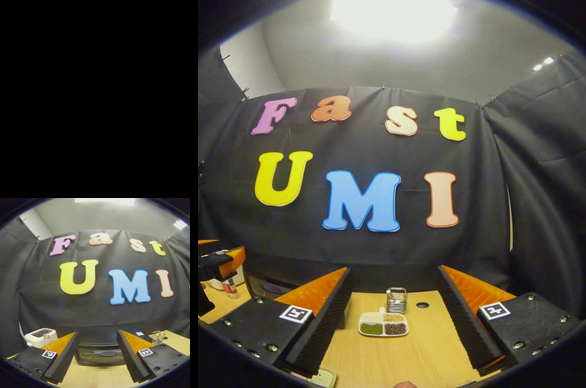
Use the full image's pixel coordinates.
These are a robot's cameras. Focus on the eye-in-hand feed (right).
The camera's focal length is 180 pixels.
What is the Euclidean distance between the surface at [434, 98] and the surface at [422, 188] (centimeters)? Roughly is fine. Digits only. 80
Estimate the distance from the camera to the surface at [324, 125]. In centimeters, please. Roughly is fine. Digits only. 82
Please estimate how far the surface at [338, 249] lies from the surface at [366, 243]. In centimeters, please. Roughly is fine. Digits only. 13
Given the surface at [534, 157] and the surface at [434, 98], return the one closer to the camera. surface at [534, 157]
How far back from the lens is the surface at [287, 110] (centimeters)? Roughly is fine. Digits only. 83
